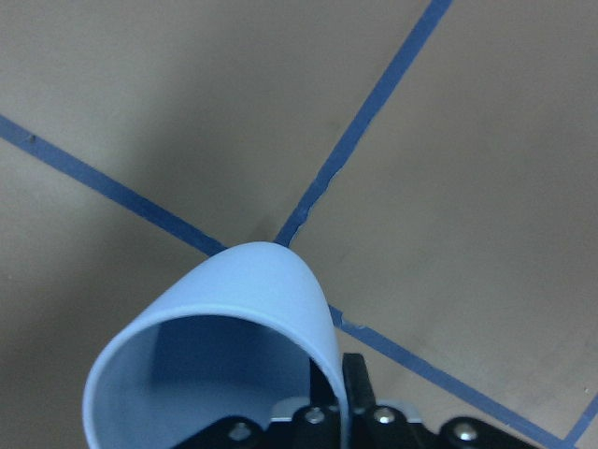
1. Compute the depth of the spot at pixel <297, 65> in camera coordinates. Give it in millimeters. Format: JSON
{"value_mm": 228}
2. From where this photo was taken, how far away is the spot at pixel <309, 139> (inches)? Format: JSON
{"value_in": 9.3}
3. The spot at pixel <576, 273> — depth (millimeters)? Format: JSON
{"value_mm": 270}
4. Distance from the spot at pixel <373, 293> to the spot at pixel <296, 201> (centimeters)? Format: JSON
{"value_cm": 7.2}
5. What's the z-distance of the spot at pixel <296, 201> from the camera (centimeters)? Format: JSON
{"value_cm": 24.1}
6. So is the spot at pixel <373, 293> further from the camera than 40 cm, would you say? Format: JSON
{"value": false}
